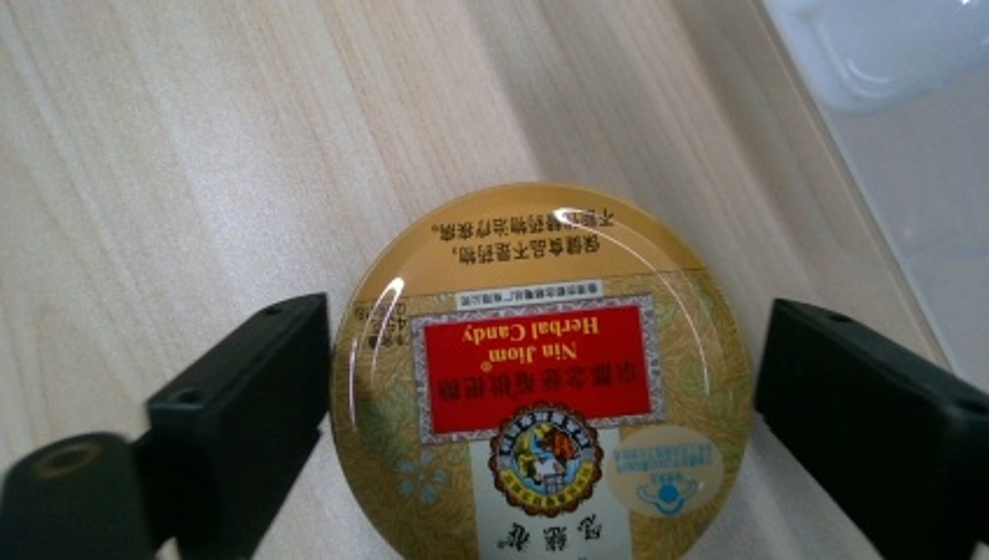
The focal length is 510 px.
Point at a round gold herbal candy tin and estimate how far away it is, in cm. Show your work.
Pixel: (539, 388)
Endpoints: (334, 368), (747, 372)
Size in the image = sqrt((747 - 334)^2 + (372 - 368)^2) = 413 px
True size: about 6.9 cm
Depth = focal length * true size / size in the image = 510 * 6.9 / 413 = 8.5 cm
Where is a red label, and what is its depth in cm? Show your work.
Pixel: (507, 362)
Endpoints: (430, 380), (643, 359)
Size in the image = sqrt((643 - 430)^2 + (380 - 359)^2) = 214 px
True size: about 3.6 cm
Depth = focal length * true size / size in the image = 510 * 3.6 / 214 = 8.6 cm
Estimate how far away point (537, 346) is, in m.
0.085
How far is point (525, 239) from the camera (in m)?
0.086
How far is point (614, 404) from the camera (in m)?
0.084
